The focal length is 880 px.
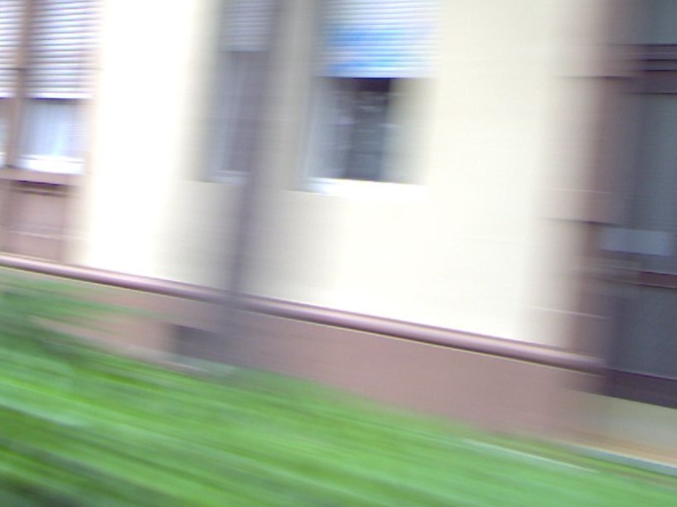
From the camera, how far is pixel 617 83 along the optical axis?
237 inches

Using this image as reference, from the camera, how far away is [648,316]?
5973mm

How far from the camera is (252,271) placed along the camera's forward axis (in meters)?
2.70

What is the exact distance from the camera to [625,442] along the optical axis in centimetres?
596

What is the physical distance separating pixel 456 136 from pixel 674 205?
146cm

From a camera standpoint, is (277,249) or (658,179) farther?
(658,179)

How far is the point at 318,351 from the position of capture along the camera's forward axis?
21.4 feet

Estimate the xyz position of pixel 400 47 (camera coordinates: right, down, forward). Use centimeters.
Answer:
(45, -150, 667)

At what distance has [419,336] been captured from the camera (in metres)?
6.23

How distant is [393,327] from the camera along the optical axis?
6.33 metres

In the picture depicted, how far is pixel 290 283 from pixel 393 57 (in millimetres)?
4158

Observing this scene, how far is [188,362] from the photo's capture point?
284 inches

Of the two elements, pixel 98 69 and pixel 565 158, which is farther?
pixel 98 69

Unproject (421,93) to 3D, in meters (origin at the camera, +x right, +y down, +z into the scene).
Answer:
(0.58, -1.11, 6.38)

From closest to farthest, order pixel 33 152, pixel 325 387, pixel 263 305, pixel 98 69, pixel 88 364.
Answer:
pixel 263 305 → pixel 325 387 → pixel 88 364 → pixel 98 69 → pixel 33 152

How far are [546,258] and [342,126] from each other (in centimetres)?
207

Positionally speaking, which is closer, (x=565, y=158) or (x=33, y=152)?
(x=565, y=158)

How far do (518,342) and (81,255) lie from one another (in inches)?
154

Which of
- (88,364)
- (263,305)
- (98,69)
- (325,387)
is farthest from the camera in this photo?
(98,69)

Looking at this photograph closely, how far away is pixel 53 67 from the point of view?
8.16 meters

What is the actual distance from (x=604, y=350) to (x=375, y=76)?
98.8 inches

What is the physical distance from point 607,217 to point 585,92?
814 mm

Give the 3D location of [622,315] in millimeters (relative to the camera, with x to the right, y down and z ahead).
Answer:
(1845, 396, 6021)
